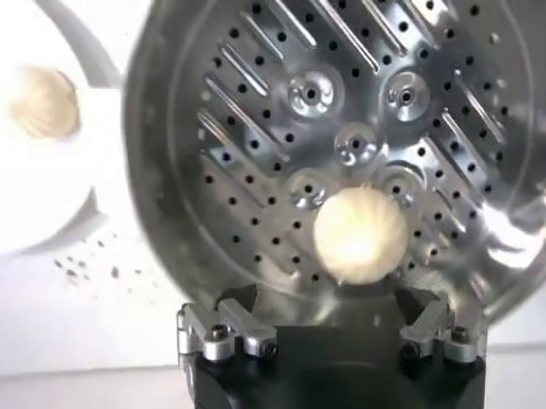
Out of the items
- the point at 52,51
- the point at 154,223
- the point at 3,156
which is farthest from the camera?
the point at 3,156

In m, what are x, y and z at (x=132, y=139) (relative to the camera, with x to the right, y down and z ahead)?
(-0.079, -0.037, 0.216)

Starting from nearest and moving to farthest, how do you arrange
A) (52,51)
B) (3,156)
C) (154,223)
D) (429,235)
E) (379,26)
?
(154,223) < (379,26) < (429,235) < (52,51) < (3,156)

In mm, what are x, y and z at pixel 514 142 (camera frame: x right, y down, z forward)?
(196, -50, 276)

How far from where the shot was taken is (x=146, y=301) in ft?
1.66

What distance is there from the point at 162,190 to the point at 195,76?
0.09 m

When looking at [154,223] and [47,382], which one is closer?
[154,223]

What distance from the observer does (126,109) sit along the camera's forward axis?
205 mm

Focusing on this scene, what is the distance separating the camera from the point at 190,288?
0.26 m

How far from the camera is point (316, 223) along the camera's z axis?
0.29 meters

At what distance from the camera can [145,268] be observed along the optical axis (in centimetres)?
49.0

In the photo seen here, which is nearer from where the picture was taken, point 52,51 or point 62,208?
point 52,51

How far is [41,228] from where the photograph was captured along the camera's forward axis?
457 mm

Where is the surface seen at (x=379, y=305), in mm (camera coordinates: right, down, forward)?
(97, 91, 320)

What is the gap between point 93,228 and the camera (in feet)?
1.55

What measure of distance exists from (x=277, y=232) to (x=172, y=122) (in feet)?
0.39

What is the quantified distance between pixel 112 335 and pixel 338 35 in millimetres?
481

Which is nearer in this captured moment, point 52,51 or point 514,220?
point 514,220

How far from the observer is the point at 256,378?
0.445 ft

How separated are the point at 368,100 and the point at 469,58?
83 mm

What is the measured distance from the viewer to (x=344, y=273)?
10.97 inches

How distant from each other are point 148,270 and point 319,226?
0.30m

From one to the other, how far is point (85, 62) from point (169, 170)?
21.8 cm
